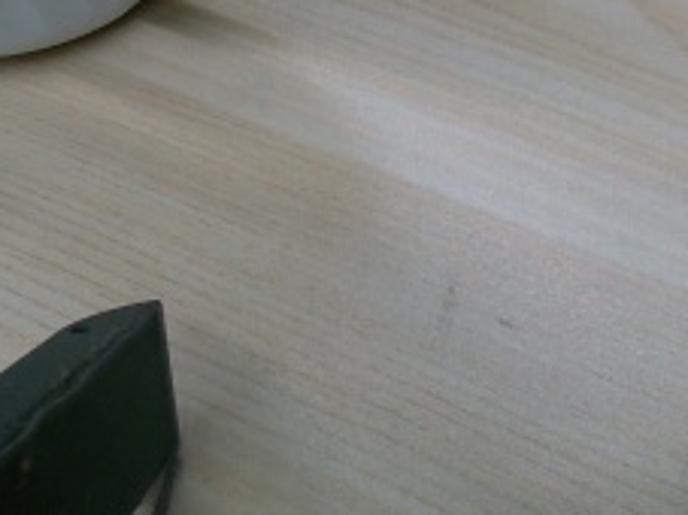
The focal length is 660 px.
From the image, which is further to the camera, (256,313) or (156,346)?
(256,313)

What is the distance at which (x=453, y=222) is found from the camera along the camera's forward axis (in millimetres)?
115

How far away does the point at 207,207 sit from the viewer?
123 mm

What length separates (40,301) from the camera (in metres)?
0.12

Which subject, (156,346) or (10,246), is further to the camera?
(10,246)

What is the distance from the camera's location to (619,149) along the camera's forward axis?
0.389 feet

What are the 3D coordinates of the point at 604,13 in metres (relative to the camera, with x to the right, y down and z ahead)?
(0.056, -0.052, 0.136)

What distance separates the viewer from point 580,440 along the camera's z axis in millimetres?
94

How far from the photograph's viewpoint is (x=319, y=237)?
4.60 inches

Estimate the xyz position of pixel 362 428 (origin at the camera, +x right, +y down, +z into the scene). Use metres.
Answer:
(0.003, 0.026, 0.100)

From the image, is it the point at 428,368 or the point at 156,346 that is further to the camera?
the point at 428,368

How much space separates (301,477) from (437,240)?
4.5cm

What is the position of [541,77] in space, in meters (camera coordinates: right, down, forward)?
(0.040, -0.036, 0.129)

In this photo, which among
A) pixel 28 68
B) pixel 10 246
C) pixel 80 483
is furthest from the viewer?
pixel 28 68

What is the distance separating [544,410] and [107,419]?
0.200 feet

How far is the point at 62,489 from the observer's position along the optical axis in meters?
0.07

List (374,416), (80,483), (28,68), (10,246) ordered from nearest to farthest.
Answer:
(80,483)
(374,416)
(10,246)
(28,68)

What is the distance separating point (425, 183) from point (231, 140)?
38 mm

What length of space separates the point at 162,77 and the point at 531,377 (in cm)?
9.4

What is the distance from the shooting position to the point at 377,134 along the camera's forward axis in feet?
0.41

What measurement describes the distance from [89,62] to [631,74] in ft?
0.36

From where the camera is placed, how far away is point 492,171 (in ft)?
0.39

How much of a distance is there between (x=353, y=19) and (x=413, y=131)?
3.3 centimetres
